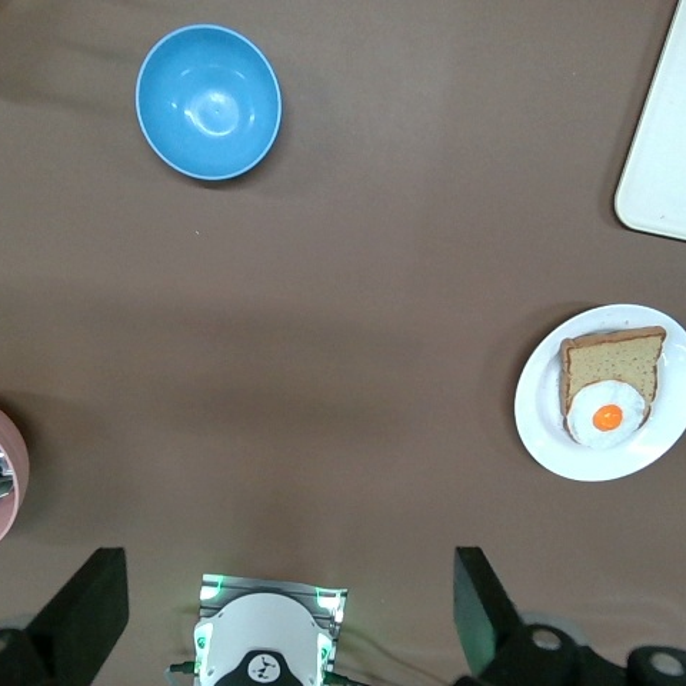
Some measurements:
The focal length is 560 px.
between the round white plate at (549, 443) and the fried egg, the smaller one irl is the fried egg.
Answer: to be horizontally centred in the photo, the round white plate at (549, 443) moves left.
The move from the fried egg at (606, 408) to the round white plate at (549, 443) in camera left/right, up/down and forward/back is 5.6 cm to the left, 4.7 cm down and 2.9 cm forward.
